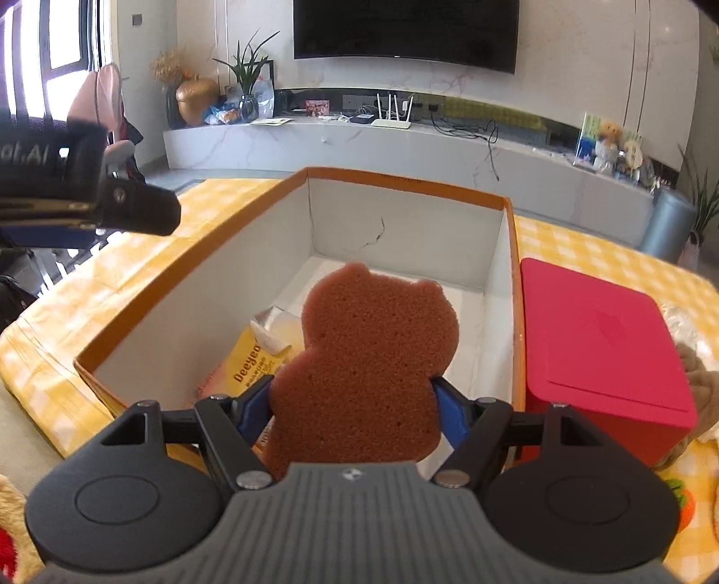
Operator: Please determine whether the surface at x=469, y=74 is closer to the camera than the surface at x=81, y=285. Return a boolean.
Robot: False
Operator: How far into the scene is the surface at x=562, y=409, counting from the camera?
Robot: 7.7 cm.
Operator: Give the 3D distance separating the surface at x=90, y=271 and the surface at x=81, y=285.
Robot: 3.3 cm.
